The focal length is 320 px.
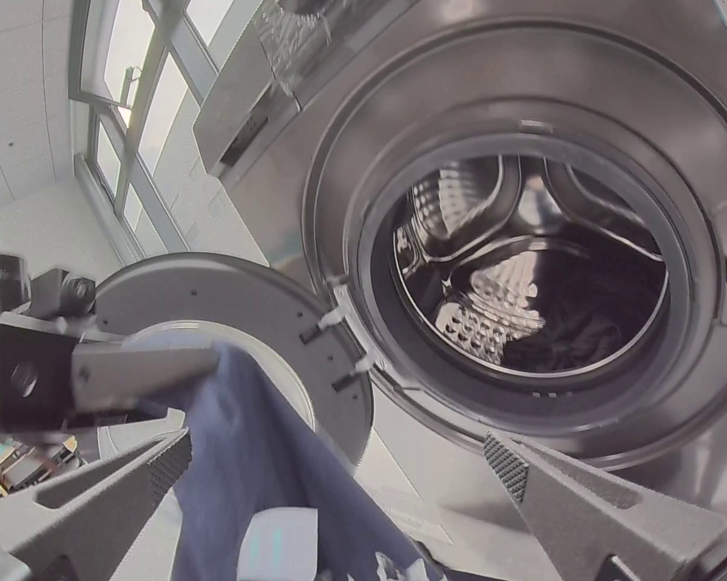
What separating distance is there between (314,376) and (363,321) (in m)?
0.093

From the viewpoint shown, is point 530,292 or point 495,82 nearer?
point 495,82

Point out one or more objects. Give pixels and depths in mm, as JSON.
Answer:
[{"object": "hanging cloth", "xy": [256, 489], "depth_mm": 108}]

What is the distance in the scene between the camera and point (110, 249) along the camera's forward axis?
2938 millimetres

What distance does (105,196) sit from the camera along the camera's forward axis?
2894mm

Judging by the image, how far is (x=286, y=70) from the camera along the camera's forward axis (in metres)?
0.237

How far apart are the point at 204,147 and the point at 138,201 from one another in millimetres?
3027

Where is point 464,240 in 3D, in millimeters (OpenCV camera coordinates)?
(188, -91, 571)

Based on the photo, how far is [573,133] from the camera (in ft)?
0.553

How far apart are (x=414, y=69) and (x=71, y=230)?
411.6cm

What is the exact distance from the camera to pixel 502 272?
55.9 centimetres

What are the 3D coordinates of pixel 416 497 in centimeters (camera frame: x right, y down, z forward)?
(12.5, 45.8, 62.8)

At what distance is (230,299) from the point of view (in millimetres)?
341

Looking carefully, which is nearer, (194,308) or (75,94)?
(194,308)

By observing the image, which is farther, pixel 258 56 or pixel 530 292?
pixel 530 292

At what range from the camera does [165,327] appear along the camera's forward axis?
1.078ft

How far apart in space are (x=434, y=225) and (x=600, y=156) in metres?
0.436

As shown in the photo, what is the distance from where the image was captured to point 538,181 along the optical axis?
16.86 inches
